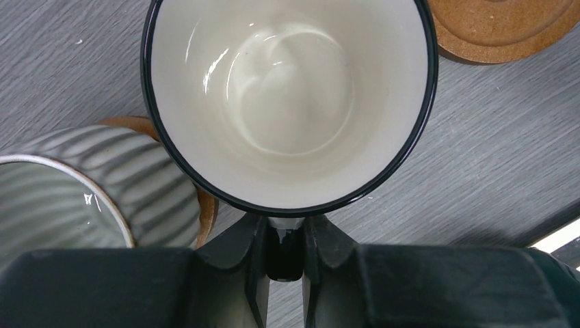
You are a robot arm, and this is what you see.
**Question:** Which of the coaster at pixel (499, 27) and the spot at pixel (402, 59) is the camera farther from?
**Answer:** The coaster at pixel (499, 27).

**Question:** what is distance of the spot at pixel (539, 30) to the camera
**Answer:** 6.6 inches.

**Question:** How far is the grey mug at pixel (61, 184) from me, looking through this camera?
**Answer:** 6.8 inches.

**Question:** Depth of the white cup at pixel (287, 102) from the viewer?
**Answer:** 4.4 inches.

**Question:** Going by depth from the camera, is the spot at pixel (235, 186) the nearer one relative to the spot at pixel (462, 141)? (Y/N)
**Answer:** Y.

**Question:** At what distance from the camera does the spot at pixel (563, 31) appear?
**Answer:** 6.5 inches.

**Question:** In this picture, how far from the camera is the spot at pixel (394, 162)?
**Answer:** 3.5 inches.

